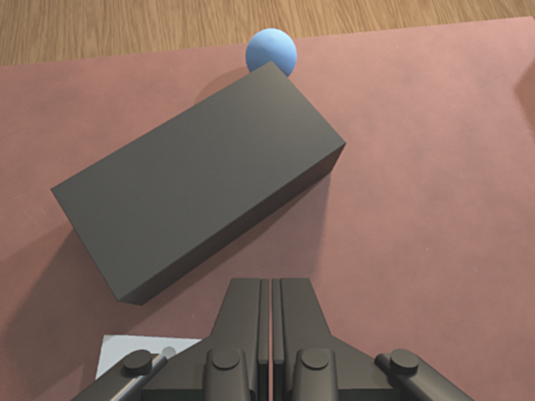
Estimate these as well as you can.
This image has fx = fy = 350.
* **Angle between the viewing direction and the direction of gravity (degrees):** 20 deg
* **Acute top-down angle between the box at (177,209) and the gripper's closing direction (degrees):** 37 deg
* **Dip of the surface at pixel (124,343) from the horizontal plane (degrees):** 0 deg
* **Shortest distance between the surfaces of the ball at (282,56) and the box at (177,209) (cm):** 0.6 centimeters
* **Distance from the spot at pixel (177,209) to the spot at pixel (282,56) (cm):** 19.6 centimeters
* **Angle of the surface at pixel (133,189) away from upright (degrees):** 90 deg
